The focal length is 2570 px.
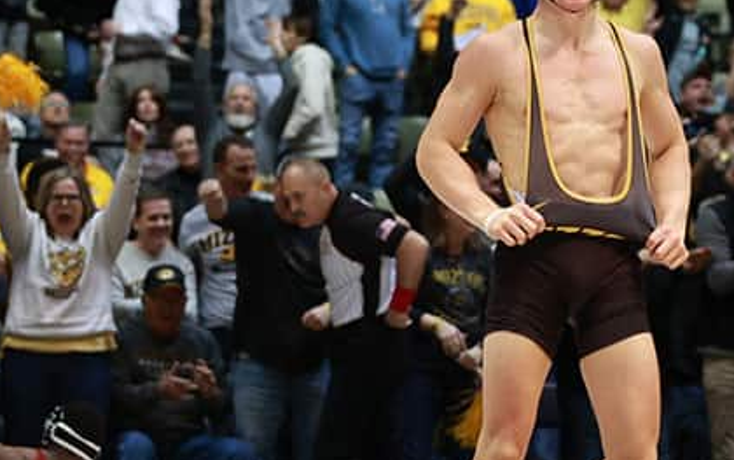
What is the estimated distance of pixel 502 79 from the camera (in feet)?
21.6

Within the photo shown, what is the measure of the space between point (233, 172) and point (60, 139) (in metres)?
1.29

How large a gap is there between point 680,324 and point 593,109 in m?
5.70

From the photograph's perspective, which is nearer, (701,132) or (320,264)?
(320,264)

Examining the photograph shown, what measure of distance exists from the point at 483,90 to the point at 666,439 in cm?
568

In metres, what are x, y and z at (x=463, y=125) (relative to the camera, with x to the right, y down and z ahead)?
(0.25, -0.27, 6.63)

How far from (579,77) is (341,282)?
4653 millimetres

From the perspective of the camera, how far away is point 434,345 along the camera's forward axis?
11.8m

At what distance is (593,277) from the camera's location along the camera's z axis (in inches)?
253

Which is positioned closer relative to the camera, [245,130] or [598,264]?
[598,264]

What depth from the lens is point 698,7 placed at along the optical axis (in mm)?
18359

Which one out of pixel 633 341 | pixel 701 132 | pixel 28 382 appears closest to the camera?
pixel 633 341

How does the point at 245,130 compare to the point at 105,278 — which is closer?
the point at 105,278

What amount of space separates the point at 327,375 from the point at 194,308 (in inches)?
44.7

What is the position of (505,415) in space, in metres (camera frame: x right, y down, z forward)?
(0.34, 0.46, 6.33)

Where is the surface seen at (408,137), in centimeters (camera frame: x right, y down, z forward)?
(26, -59, 1632)

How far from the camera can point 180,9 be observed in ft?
55.8

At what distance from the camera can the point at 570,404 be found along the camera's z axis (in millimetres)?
11813

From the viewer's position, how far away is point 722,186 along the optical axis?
1327cm

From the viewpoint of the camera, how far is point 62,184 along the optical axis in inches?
456

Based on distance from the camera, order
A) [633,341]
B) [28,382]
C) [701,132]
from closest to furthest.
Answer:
1. [633,341]
2. [28,382]
3. [701,132]

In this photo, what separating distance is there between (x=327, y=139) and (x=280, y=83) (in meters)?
0.89

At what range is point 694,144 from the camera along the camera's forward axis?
517 inches
